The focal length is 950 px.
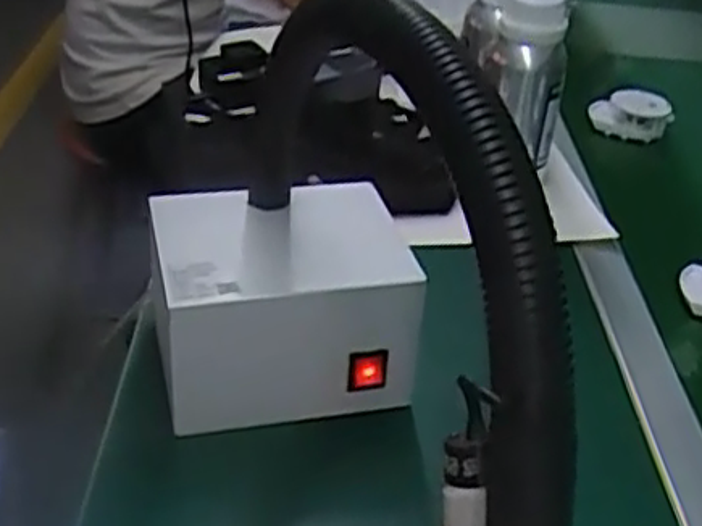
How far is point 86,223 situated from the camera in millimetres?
1564

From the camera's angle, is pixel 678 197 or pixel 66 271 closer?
pixel 678 197

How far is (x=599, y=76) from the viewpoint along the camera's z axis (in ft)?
4.470

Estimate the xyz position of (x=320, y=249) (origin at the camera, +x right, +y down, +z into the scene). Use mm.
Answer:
(-22, -10, 669)

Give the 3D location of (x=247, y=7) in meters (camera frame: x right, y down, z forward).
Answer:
(-0.128, -0.317, 1.180)

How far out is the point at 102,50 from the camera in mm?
1346

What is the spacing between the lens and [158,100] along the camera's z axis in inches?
51.13

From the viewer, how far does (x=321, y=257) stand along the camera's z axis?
672 millimetres

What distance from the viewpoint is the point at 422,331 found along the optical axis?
594 mm

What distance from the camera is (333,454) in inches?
23.68

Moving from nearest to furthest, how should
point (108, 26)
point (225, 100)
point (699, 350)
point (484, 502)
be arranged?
point (484, 502), point (225, 100), point (699, 350), point (108, 26)

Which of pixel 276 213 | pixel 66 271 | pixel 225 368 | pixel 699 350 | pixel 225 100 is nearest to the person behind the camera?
pixel 225 368

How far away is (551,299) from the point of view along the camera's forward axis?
31.9cm

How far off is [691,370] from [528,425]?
960 mm

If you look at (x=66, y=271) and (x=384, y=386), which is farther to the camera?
(x=66, y=271)

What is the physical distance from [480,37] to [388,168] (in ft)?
0.508

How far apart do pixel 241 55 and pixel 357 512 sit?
56.3 cm

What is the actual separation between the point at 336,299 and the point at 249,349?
61 mm

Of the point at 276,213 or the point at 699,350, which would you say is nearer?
the point at 276,213

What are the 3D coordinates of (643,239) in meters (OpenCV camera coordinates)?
(0.337, -0.027, 1.093)

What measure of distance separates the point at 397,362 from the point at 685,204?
0.597 m

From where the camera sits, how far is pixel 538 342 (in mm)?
317

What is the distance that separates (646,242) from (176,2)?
67.6 centimetres
